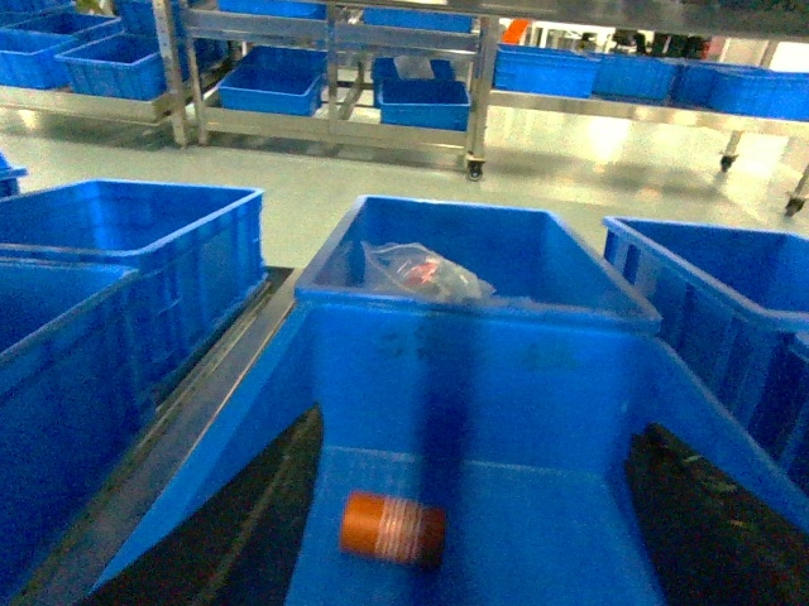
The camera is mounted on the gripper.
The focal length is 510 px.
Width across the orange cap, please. 1.9 in
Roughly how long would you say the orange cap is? 3.2 in
